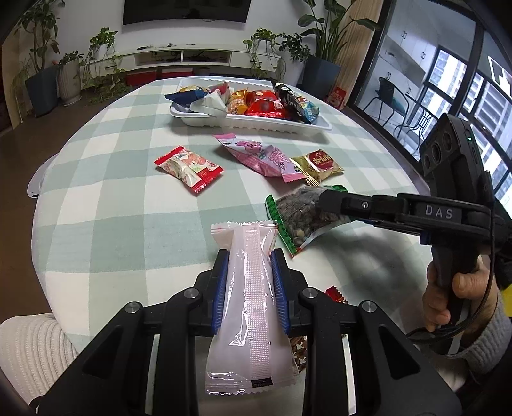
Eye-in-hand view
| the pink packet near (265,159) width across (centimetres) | 4 |
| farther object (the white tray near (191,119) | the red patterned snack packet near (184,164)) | white tray |
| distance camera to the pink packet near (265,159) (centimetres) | 24 |
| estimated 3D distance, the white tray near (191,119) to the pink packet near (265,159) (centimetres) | 14 |
